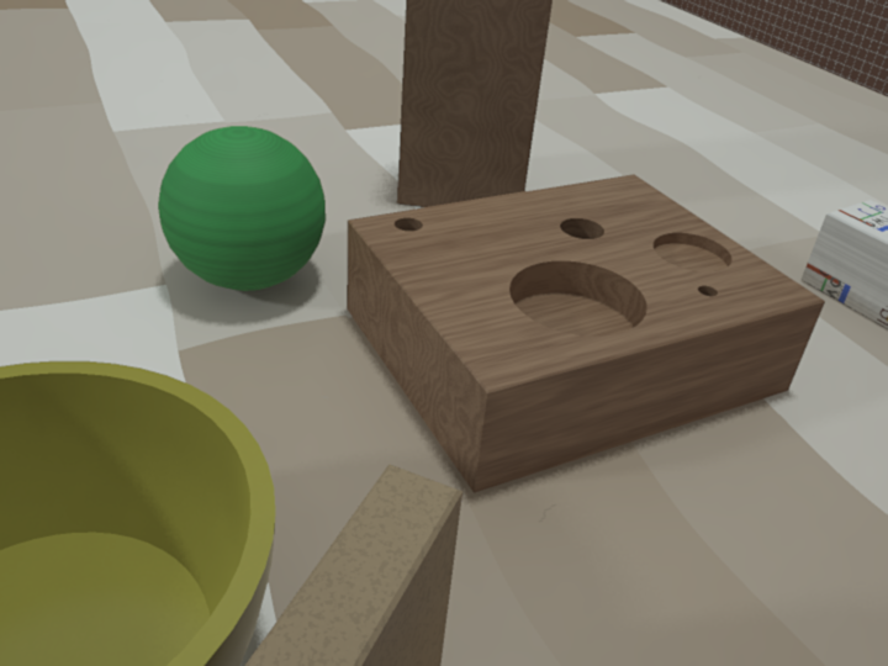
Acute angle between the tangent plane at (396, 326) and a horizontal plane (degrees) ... 90
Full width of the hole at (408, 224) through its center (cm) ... 1
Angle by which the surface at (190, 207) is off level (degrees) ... 65
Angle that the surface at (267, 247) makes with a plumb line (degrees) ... 0
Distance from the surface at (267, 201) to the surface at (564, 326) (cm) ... 10
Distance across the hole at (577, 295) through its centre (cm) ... 4
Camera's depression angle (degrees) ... 35
